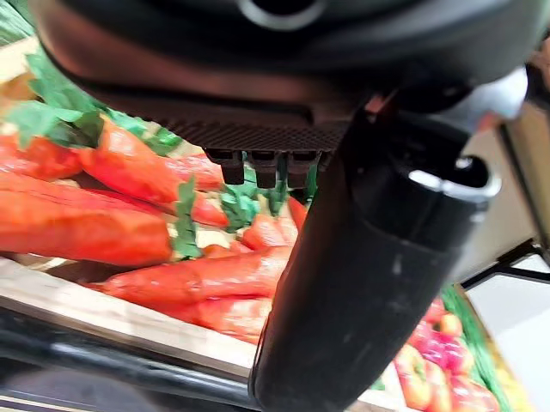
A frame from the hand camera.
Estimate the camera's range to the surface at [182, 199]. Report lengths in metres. 0.211 m or so.
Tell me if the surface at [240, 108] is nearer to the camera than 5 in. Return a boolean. True
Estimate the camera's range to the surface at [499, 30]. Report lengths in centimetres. Maybe 3.9 cm.
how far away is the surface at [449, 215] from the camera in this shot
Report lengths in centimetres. Its depth is about 4.6 cm.
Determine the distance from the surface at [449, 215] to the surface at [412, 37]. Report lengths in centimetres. Roughly 2.9 cm in a straight line.
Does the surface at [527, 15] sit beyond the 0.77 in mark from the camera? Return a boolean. True
